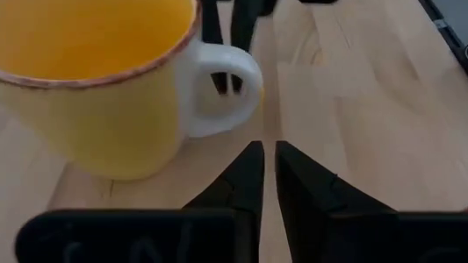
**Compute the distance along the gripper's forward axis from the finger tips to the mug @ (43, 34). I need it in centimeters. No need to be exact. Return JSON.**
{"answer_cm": 3}

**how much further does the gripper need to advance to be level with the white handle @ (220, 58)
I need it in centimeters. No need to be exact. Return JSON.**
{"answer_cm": 3}

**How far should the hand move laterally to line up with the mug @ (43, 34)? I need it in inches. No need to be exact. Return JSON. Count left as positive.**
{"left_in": 4}

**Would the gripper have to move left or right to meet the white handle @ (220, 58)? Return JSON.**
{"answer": "left"}

